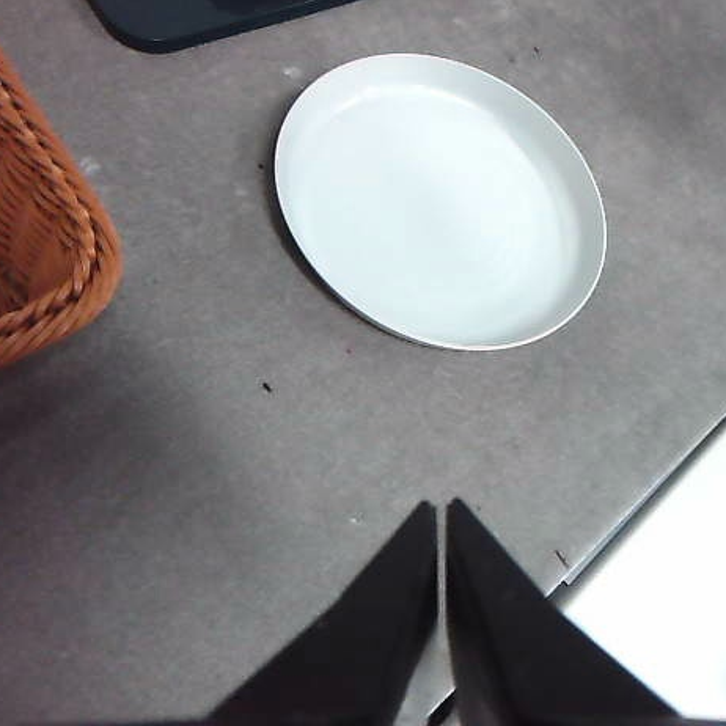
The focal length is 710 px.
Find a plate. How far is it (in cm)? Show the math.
Position in the image: (440, 200)
Edges: (298, 97), (580, 309)
Span in the image = √((580 − 298)² + (309 − 97)²) = 353 px
Real span ≈ 18.8 cm
Distance from the camera = focal length × real span / span in the image = 710 × 18.8 / 353 = 37.8 cm
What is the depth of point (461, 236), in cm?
39.4
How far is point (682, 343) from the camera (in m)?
0.420
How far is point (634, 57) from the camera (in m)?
0.513
